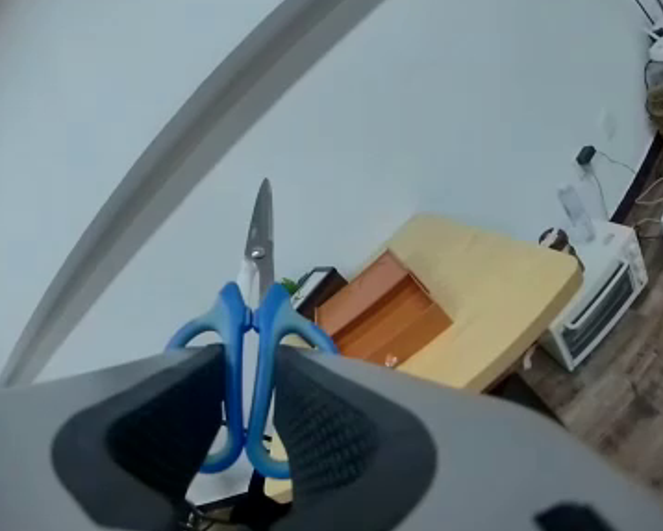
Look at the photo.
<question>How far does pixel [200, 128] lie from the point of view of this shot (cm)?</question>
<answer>79.6 centimetres</answer>
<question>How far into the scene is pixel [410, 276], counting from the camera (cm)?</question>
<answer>59.1 centimetres</answer>
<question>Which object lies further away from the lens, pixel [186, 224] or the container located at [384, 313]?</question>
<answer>Pixel [186, 224]</answer>
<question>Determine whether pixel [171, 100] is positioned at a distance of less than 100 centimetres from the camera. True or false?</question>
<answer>True</answer>
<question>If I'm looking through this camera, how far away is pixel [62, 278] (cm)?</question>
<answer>82.7 centimetres</answer>
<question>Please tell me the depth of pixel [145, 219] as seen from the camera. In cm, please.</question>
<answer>87.6 centimetres</answer>
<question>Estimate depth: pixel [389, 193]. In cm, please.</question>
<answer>94.4 centimetres</answer>
